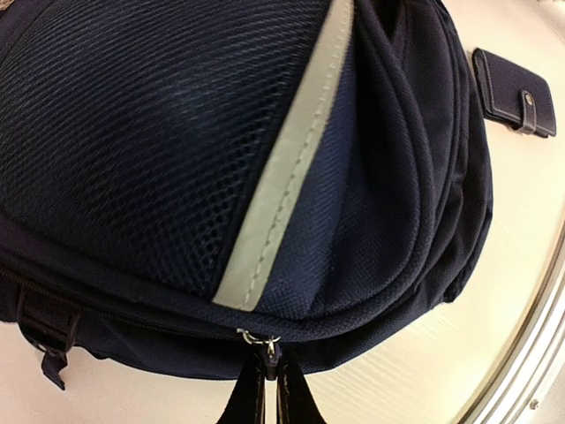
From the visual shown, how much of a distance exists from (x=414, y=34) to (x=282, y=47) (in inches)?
4.06

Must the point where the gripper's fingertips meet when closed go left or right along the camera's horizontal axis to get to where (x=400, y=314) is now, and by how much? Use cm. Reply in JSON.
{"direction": "right", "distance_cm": 5.9}

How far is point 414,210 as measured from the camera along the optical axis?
9.1cm

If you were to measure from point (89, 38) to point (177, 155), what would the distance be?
0.170 feet

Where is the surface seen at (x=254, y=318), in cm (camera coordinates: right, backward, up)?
(-0.6, -8.0, -3.1)

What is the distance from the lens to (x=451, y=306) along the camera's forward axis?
206 mm

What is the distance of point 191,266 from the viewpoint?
2.93 inches

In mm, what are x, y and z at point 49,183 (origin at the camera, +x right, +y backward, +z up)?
(-64, -69, 7)

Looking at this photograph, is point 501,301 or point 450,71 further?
point 501,301

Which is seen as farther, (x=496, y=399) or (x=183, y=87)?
(x=496, y=399)

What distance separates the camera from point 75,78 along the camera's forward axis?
0.070m

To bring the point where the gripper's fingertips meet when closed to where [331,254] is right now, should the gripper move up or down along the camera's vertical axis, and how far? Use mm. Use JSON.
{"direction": "up", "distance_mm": 37}

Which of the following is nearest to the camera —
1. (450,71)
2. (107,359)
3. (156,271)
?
(156,271)

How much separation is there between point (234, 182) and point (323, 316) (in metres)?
0.049

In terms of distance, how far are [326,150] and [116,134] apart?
58mm

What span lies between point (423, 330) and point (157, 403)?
0.215 meters

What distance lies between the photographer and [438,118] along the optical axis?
0.416 feet

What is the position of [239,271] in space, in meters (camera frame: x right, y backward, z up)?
(-0.009, -0.077, -0.017)

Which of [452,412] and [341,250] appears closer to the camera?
[341,250]

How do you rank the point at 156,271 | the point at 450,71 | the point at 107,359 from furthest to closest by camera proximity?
the point at 107,359
the point at 450,71
the point at 156,271

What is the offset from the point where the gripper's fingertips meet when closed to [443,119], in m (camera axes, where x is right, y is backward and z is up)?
(0.082, -0.033, 0.094)

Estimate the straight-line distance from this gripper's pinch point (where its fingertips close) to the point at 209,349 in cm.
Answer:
3.9

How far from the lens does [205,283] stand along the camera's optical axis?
75 mm

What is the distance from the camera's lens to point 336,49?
0.266 ft

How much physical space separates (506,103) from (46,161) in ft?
1.060

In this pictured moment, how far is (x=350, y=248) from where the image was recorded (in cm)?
9.3

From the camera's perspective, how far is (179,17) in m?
0.077
